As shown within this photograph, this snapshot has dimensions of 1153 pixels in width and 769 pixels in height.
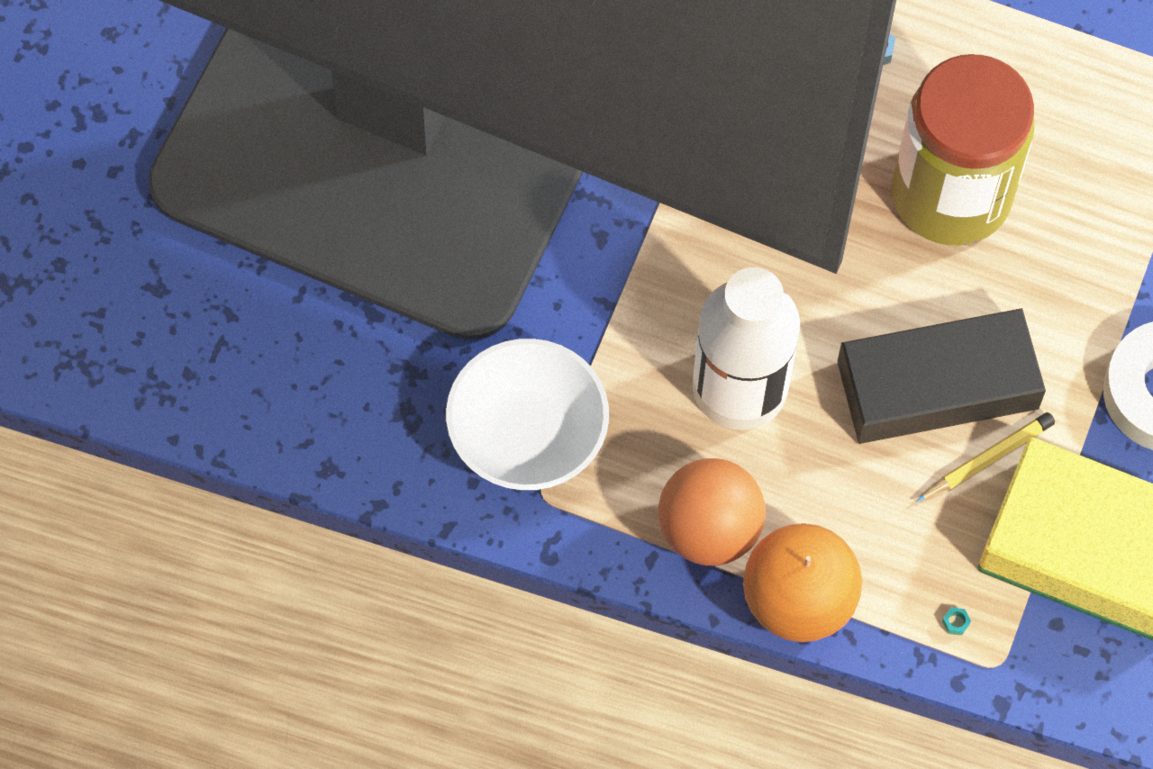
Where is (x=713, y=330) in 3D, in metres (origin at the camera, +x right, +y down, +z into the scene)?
(0.071, -0.028, 1.729)

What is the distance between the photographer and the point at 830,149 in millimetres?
1624

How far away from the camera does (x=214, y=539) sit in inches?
106.84

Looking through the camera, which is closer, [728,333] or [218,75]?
[728,333]

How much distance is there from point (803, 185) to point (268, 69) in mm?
363

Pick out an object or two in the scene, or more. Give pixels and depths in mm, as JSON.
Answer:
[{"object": "pencil", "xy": [991, 455], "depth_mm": 1799}, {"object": "bottle", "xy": [745, 350], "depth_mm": 1723}]

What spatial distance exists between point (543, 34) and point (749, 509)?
27.7cm

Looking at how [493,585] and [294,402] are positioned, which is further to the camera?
[493,585]

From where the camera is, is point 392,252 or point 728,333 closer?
point 728,333

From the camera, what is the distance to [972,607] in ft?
5.821

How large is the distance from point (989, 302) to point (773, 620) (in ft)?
0.778

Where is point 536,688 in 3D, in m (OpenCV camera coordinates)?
(-0.032, 0.243, 2.670)

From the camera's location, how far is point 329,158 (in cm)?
186.0

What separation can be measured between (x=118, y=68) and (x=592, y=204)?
281mm

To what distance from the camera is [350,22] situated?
1727 millimetres

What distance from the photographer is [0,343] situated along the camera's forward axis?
182.6 centimetres

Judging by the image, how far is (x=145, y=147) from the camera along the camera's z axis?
1.872 meters

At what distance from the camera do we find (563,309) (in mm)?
1838
